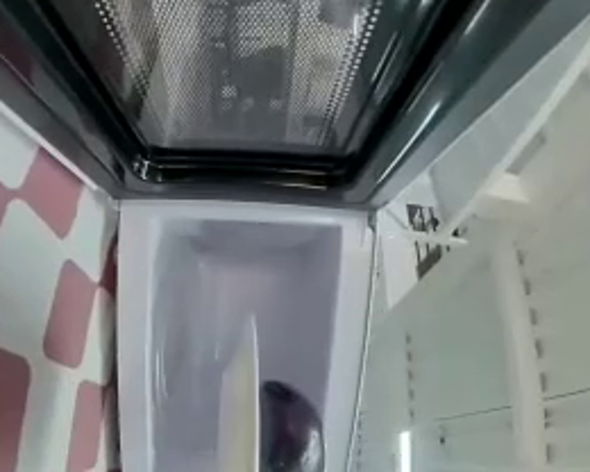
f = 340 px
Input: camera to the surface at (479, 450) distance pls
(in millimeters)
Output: It's about 2304 millimeters away.
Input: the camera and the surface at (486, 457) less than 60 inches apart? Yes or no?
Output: no
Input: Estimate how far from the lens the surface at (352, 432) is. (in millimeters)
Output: The camera is 293 millimeters from the surface at (352, 432).
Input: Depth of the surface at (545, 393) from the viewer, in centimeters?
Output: Its depth is about 189.3 centimeters.
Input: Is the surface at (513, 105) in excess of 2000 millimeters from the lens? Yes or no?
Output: no
